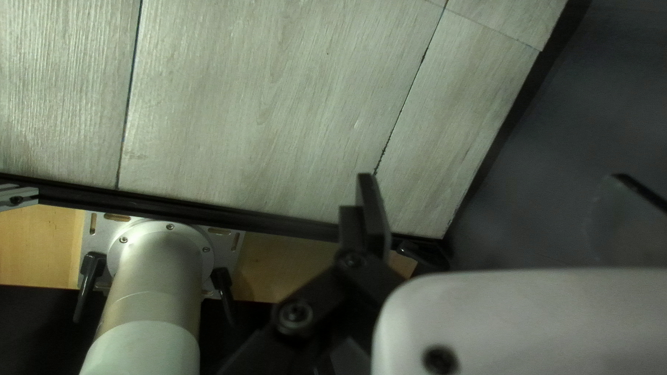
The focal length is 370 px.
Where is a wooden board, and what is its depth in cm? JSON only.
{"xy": [478, 63], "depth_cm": 46.3}
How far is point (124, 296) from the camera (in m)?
0.358
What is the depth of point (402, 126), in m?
0.479
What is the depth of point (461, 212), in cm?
58.4
